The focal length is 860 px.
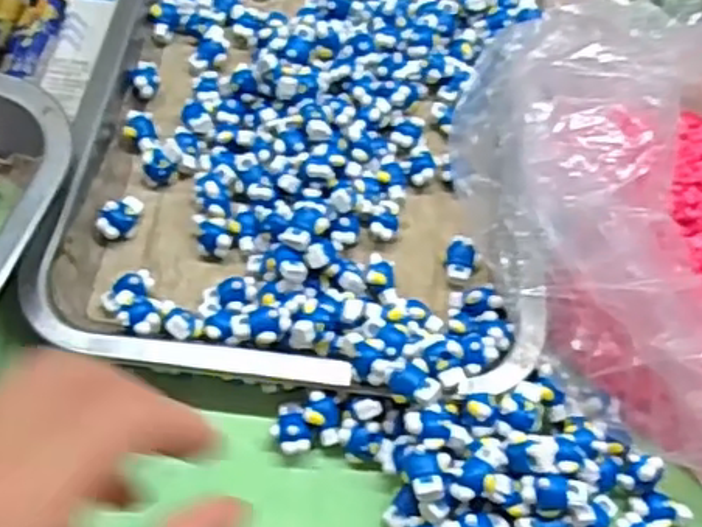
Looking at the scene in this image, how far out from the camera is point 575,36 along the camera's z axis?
391 mm

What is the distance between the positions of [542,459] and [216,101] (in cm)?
22.6

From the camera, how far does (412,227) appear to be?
392 mm

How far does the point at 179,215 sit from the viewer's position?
0.389 meters

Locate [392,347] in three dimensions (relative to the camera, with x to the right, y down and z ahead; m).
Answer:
(0.016, 0.032, 0.329)

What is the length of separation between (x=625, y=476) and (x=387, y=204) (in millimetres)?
153

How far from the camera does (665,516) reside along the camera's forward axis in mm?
316

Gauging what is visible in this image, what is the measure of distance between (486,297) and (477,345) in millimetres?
31

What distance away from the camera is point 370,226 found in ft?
1.239

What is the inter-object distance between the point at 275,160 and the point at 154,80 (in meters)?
0.081

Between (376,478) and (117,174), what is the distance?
18.2 centimetres

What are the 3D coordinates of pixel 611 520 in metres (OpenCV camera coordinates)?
(0.097, 0.096, 0.316)

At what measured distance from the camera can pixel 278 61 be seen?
1.330ft

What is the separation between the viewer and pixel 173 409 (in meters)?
0.238

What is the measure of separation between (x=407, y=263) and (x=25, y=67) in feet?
0.678

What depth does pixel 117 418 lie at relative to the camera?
22.1 cm

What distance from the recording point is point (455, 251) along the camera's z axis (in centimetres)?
37.3

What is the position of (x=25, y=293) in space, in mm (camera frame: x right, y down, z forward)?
(-128, 12, 338)

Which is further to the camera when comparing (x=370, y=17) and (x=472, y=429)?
(x=370, y=17)

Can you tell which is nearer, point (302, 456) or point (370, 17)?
point (302, 456)
